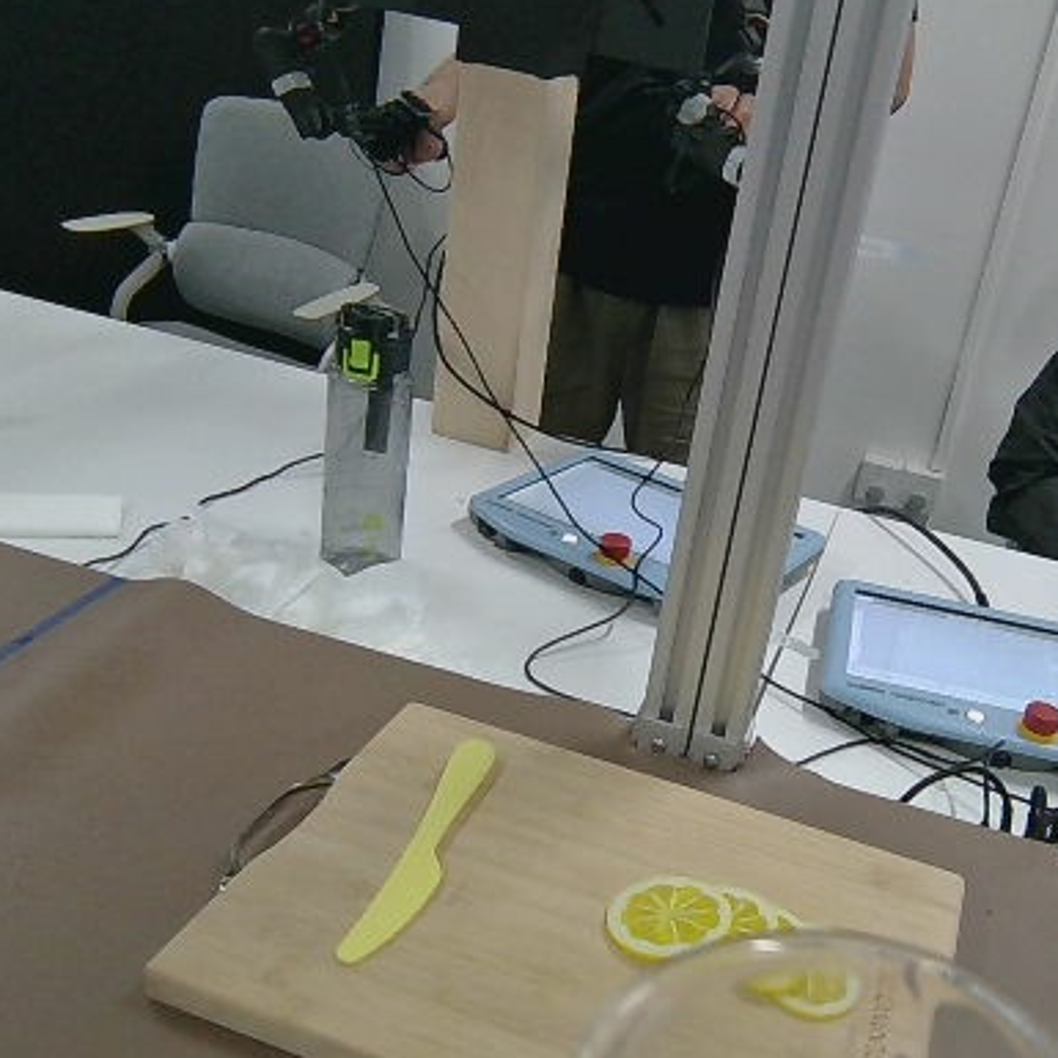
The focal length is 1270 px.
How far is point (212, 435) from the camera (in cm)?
132.7
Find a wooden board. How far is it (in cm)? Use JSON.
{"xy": [463, 1018], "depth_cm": 53.8}
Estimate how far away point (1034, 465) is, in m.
1.76
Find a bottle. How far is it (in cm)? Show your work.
Position in the image: (372, 353)
Endpoints: (325, 437), (407, 440)
Span in pixels = √((407 − 325)² + (440 − 437)²) = 82 px
Real span ≈ 6.7 cm
Depth = focal length × real span / span in pixels = 1270 × 6.7 / 82 = 103.8 cm
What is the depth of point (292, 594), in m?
0.96
